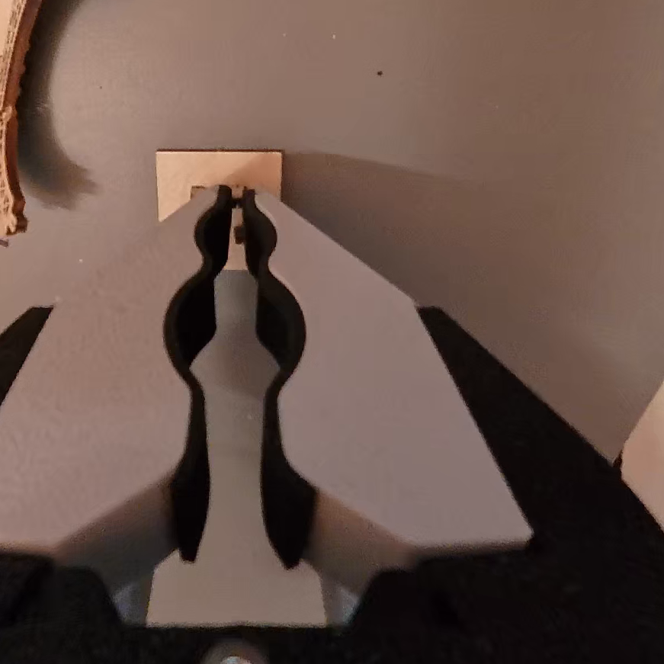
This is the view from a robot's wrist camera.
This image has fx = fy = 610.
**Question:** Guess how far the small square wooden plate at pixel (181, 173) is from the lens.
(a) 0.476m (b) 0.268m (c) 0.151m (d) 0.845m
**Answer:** c

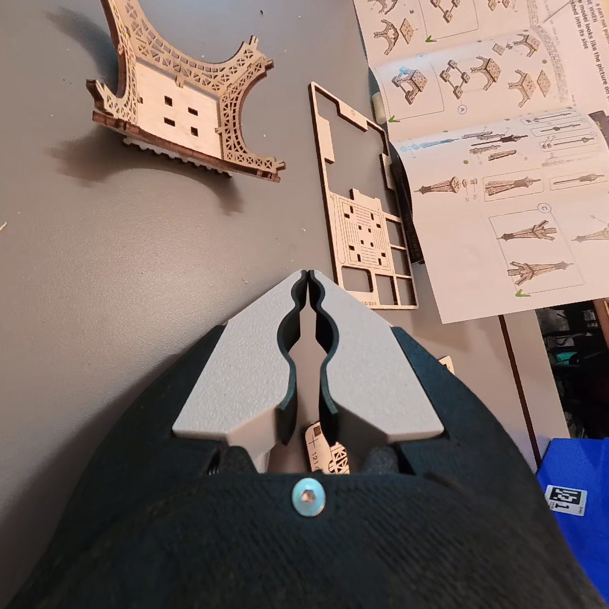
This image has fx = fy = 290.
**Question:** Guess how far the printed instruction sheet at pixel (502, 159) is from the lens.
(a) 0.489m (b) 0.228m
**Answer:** b

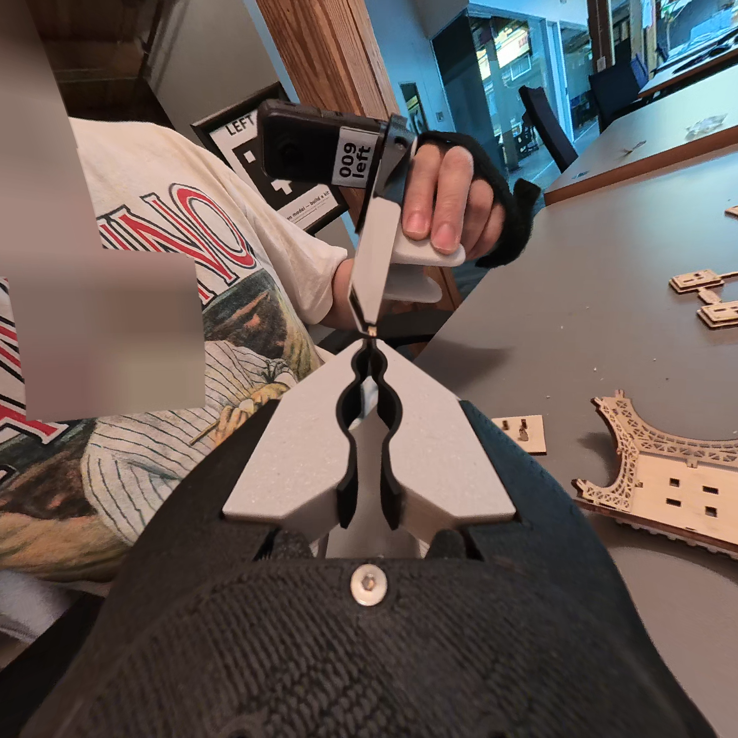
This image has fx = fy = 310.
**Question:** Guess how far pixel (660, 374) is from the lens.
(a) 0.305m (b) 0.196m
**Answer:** b

